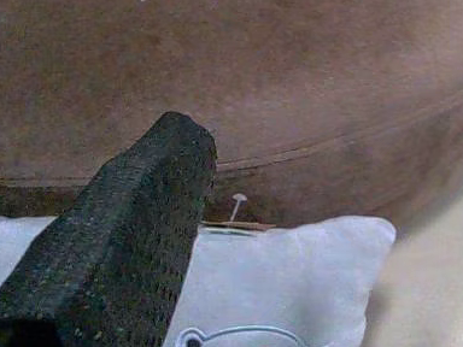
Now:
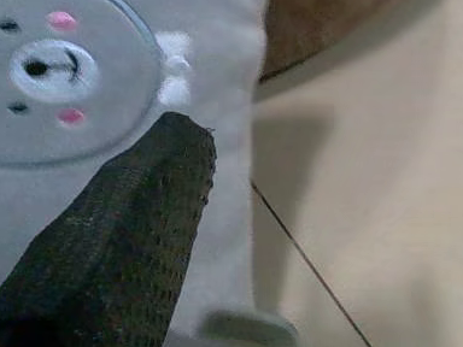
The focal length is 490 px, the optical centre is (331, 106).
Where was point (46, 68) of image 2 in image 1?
out of view
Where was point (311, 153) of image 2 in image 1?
[372, 327]
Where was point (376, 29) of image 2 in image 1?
[423, 209]
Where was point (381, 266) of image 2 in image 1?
out of view
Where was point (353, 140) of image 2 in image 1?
[406, 315]
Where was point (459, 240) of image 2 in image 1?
out of view
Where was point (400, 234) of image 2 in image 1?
out of view
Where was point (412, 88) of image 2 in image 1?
[454, 265]
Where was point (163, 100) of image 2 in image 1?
out of view
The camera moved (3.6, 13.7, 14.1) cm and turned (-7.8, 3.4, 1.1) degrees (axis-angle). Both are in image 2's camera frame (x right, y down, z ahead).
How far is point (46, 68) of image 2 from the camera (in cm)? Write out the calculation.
Match in image 1: out of view, so can't triangulate
Depth: about 16.8 cm
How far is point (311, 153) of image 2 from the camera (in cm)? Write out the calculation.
Match in image 1: (372, 327)
Lens distortion: small
With the camera's turn undone = (372, 327) rotated by (7.8, -3.4, -1.1) degrees = (345, 250)
Parallax in y = 250 - 153 = 97 px
Pixels from centre = 250 - 106 = 144 px
Depth = (focal length * move down - pixels from centre * move ahead) / parallax = (490 * 13.7 - 144 * 14.1) / 97 = (6713 - 2030.4) / 97 = 4682.6 / 97 = 48.3 cm
